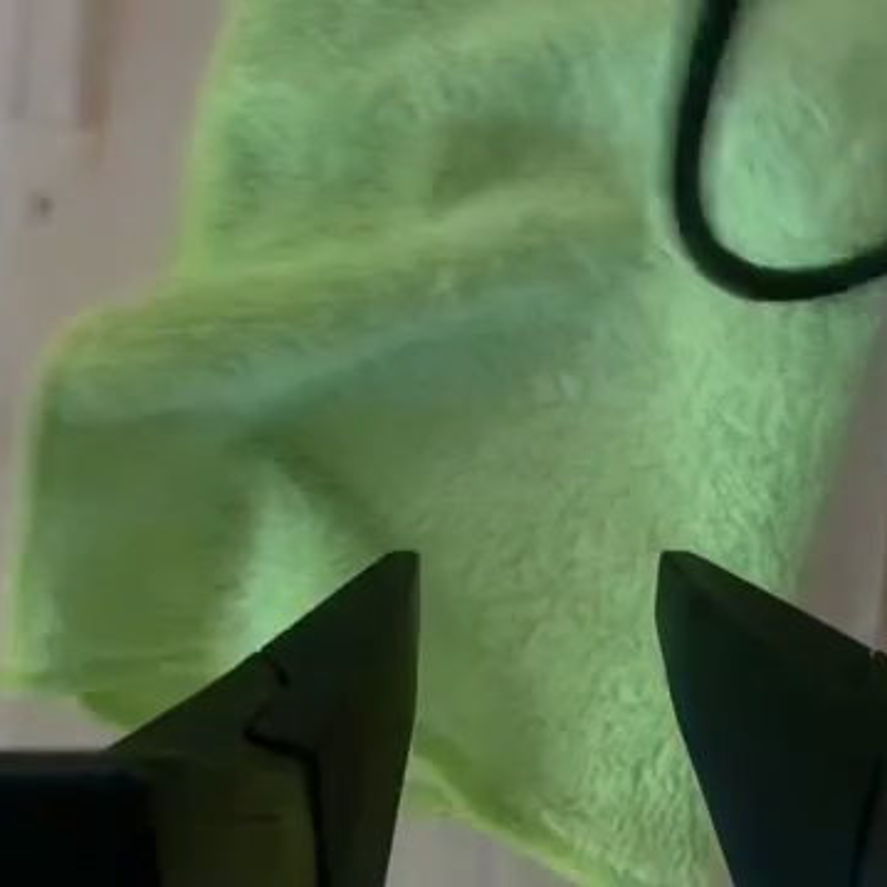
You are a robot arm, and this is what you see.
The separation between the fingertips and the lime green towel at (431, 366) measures 7 cm.
